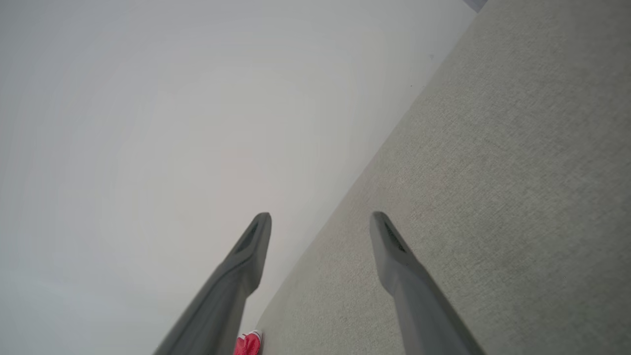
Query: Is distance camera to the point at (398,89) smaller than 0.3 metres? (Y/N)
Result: N
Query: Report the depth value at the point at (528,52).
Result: 201 millimetres
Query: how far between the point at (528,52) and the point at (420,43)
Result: 300 millimetres
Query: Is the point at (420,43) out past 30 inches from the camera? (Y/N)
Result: N
